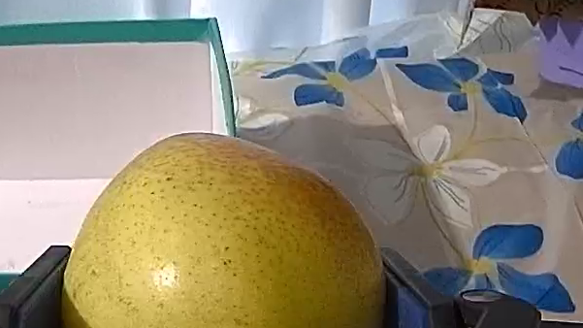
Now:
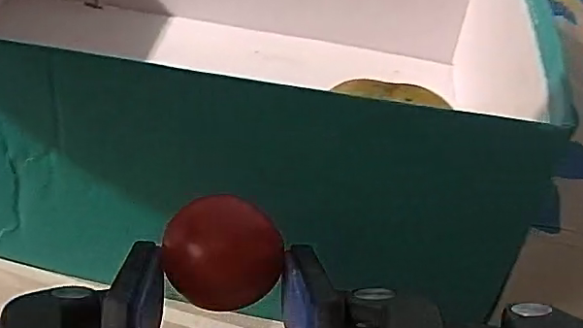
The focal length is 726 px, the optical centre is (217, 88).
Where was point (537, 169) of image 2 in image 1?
hidden
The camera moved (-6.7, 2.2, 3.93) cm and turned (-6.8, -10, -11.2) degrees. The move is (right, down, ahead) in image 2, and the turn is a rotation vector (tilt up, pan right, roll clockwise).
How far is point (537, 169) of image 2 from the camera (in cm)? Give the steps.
Match in image 1: hidden, so can't triangulate
Depth ~ 20.1 cm
